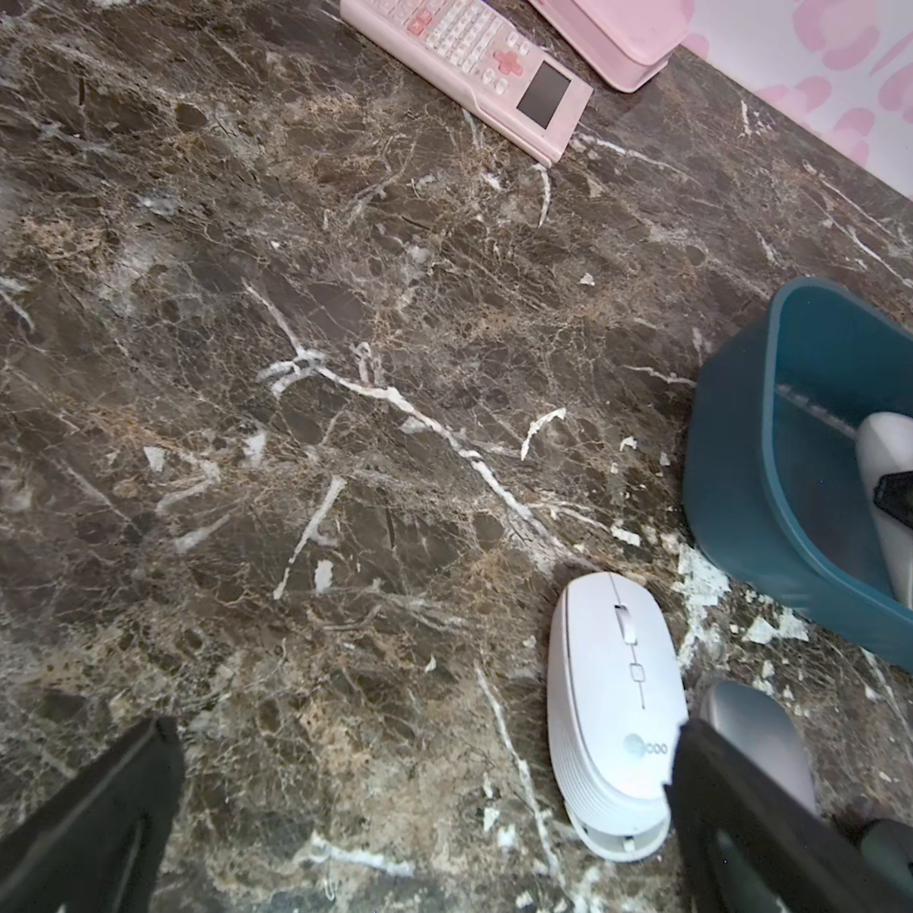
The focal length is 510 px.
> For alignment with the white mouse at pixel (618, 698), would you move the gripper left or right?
Right
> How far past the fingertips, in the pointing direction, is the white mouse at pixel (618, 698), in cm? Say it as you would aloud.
Eight centimetres
